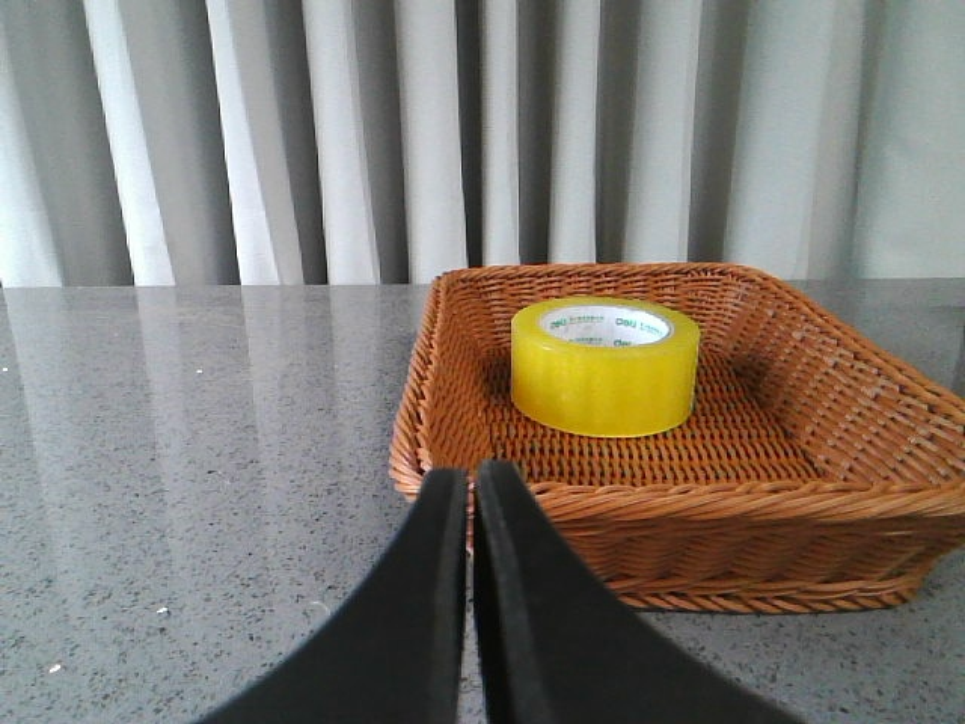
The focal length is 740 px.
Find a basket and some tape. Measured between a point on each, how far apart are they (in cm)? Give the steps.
Basket: pixel (649, 515), depth ≈ 25.5 cm
Tape: pixel (603, 367), depth ≈ 39.7 cm
Difference in the image plane ≈ 4.4 cm
Depth difference = 39.7 − 25.5 = 14.2 cm
Distance = √(difference in the image plane² + depth difference²) = √(4.4² + 14.2²) = 14.9 cm
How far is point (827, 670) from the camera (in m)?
0.268
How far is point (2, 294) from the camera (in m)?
0.762
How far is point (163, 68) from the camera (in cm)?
72.4
